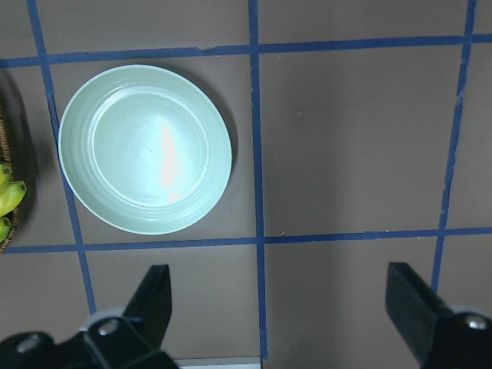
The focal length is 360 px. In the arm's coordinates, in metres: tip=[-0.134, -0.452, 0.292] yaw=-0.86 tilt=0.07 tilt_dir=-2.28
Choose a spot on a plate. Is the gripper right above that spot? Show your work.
Plate: pixel (144, 144)
Going straight down, the gripper lands at: (264, 150)
Error right in the image ≈ -0.144 m
Error up in the image ≈ 0.011 m
Image right, in the arm's axes = (cos(yaw), sin(yaw)) = (cos(-0.86), sin(-0.86)) = (0.652, -0.758)
Image up, in the arm's axes = (-sin(yaw), cos(yaw)) = (0.758, 0.652)
Move = error right · image right + error up · image up = -0.144 · (0.652, -0.758) + 0.011 · (0.758, 0.652) = (-0.086, 0.116) m
New position = tip + move = (-0.134, -0.452) + (-0.086, 0.116) = (-0.220, -0.336) m
Length of the move = √((-0.086)² + 0.116²) = 0.144 m
Lined up (within 0.02 m)? 0.144 ≥ 0.02, so no
